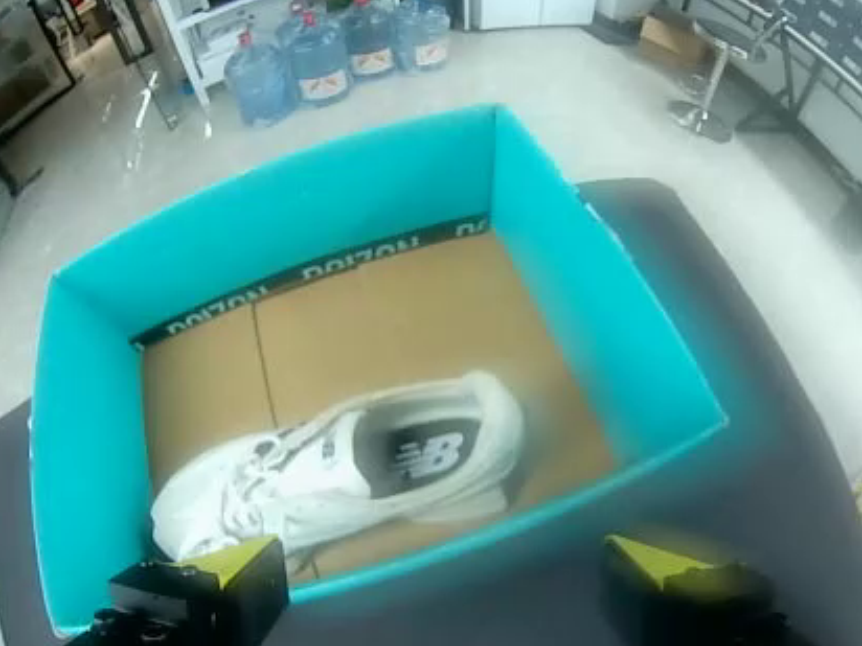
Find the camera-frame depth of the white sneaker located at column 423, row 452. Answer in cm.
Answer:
29 centimeters
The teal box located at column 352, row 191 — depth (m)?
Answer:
0.33 meters
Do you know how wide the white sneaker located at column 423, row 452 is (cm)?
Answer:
7 centimeters
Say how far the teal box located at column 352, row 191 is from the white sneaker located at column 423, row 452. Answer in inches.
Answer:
8 inches
